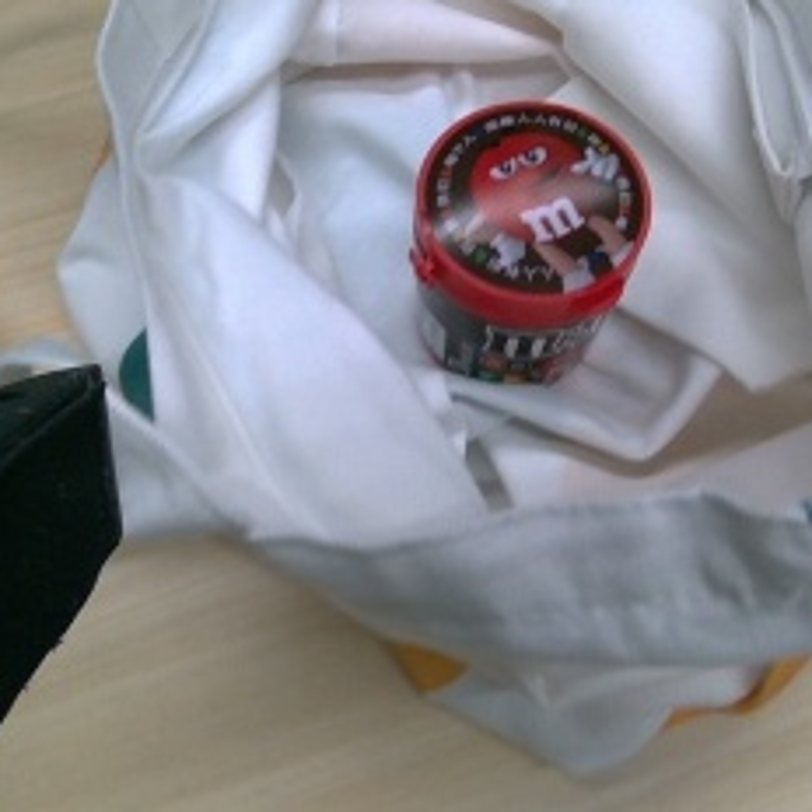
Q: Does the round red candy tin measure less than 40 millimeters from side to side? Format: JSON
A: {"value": false}
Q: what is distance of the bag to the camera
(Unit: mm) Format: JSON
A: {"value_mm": 151}
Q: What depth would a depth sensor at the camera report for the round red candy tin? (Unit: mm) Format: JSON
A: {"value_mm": 204}
